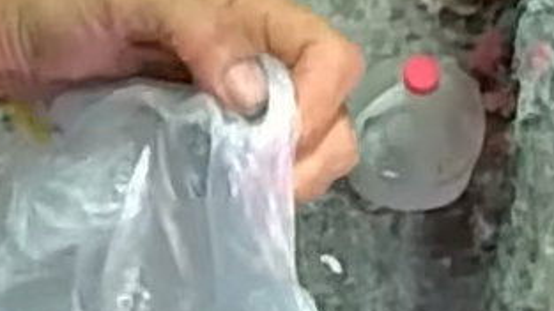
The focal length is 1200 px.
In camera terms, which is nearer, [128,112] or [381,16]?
[128,112]

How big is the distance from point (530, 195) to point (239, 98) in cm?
41.6

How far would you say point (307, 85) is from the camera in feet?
1.103

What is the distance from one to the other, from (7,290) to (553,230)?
0.386 m

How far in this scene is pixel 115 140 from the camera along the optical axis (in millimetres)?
383

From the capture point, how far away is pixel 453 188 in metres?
1.406

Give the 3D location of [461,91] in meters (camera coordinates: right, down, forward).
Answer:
(0.210, -0.074, 1.364)

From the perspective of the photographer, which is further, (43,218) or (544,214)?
(544,214)

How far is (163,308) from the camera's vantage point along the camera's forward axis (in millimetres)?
368

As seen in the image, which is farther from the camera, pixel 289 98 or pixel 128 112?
pixel 128 112

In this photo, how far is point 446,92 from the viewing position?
1.357 meters

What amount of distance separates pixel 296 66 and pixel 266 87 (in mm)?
11

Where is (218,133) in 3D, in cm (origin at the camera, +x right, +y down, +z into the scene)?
(-1.6, -0.6, 32.9)

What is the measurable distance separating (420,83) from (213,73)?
3.113 ft

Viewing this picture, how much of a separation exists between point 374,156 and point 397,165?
0.029m

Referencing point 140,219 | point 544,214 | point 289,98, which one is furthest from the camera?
point 544,214

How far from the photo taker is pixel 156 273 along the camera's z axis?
14.55 inches

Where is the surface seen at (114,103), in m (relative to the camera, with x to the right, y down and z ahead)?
(-0.050, -0.016, 0.374)

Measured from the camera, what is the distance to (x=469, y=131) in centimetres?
136.4

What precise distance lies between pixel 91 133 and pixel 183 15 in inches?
2.56

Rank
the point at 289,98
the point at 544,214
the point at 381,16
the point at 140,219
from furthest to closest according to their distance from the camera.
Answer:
the point at 381,16, the point at 544,214, the point at 140,219, the point at 289,98

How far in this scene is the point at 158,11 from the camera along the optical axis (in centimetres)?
34.2

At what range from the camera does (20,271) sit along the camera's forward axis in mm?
403
